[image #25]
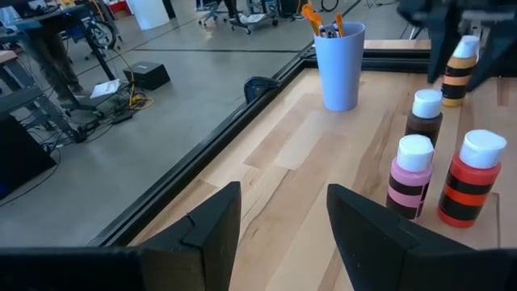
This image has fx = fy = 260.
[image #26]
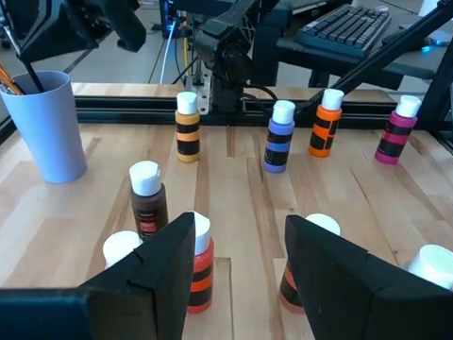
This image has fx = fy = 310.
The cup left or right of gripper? Left
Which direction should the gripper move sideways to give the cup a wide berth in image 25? Left
